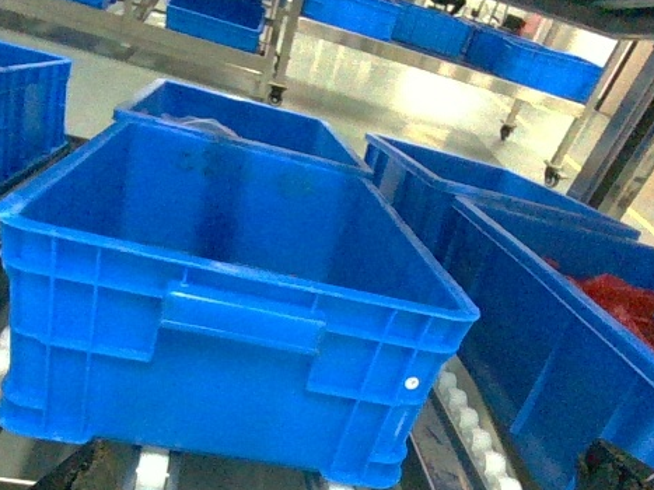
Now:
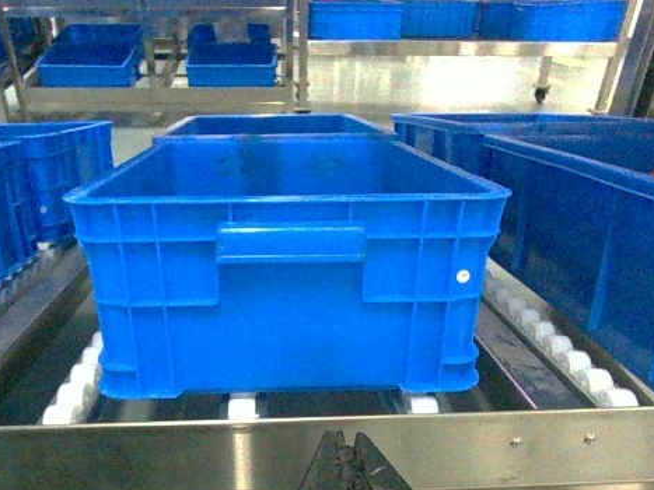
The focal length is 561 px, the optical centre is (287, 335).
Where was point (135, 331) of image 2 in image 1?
[50, 370]
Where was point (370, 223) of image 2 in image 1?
[332, 316]
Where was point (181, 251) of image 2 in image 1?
[121, 300]
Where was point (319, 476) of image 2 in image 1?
on the gripper
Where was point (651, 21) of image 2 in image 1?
[627, 117]
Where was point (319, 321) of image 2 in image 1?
[256, 398]
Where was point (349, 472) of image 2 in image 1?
on the gripper
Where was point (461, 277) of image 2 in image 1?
[409, 384]
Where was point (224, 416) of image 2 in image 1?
[131, 470]
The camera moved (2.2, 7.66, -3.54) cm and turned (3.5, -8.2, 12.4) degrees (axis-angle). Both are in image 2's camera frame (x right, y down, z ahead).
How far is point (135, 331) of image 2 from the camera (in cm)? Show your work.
Match in image 1: (50, 370)
Lens distortion: small
Corrected for the turn = (50, 370) rotated by (-3.5, 8.2, -12.4) degrees = (154, 442)
Shift in y = 442 - 331 = 111 px
Pixels from centre = 442 - 335 = 107 px
Depth = (focal length × move down - pixels from centre × move ahead) / shift = (561 × 7.66 - 107 × (-3.54)) / 111 = (4297.26 - (-378.78)) / 111 = 4676.04 / 111 = 42.1 cm
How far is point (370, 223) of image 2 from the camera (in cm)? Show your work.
Match in image 1: (332, 316)
Lens distortion: small
Corrected for the turn = (332, 316) rotated by (-3.5, 8.2, -12.4) degrees = (412, 332)
Shift in y = 332 - 223 = 109 px
Pixels from centre = 332 - 335 = -3 px
Depth = (focal length × move down - pixels from centre × move ahead) / shift = (561 × 7.66 - (-3) × (-3.54)) / 109 = (4297.26 - 10.62) / 109 = 4286.64 / 109 = 39.3 cm
